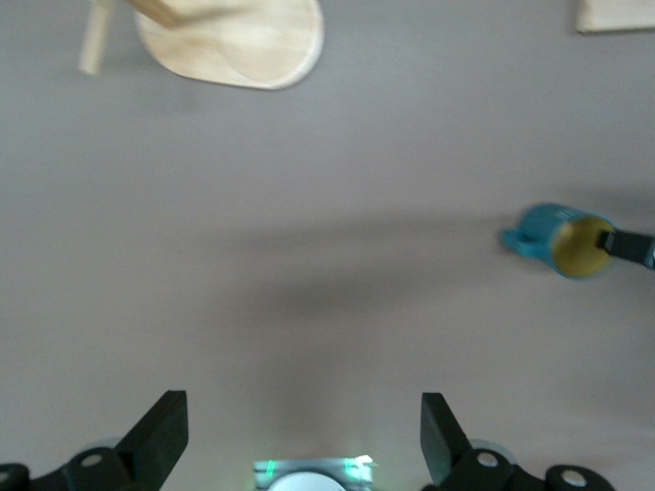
| the spot at (278, 110) observed depth | 50.4 centimetres |
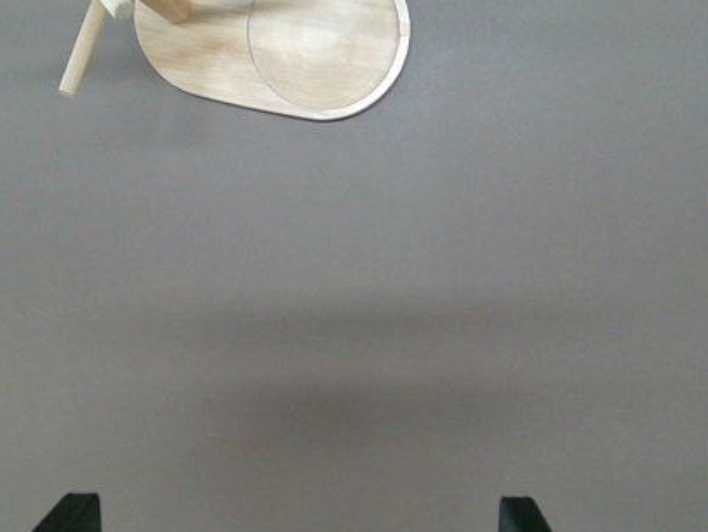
| the spot at (601, 247) observed depth | 54.5 centimetres |
